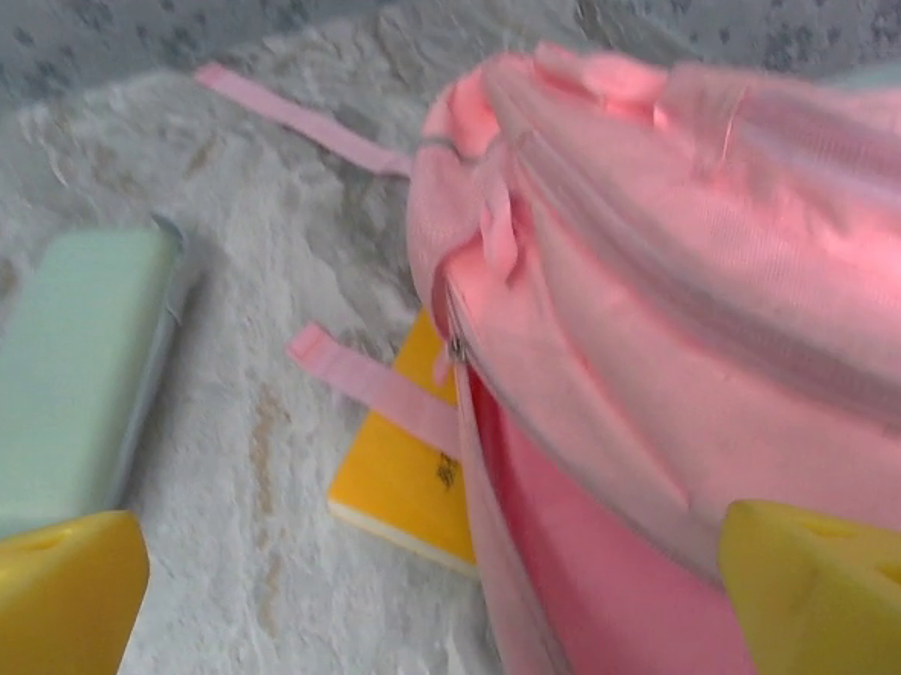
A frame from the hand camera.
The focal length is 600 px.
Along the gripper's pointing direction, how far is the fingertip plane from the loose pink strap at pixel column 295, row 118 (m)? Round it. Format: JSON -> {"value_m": 0.41}
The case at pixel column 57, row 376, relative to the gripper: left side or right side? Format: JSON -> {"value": "left"}
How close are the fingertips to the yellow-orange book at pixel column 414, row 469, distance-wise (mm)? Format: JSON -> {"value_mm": 202}
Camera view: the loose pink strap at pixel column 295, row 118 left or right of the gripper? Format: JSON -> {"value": "left"}
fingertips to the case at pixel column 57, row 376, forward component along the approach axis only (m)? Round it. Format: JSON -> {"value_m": 0.16}
